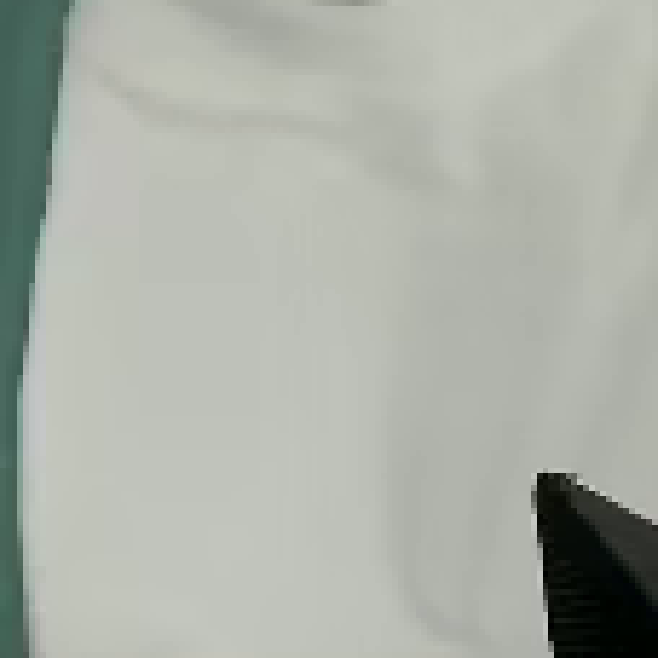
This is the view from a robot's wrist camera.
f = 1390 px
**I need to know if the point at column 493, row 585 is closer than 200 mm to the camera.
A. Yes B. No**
B. No

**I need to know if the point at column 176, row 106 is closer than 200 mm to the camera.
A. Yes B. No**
B. No

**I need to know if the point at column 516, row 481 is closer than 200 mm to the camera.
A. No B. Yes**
A. No

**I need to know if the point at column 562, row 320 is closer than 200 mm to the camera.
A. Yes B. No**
B. No

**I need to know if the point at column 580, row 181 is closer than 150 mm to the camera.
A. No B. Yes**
A. No

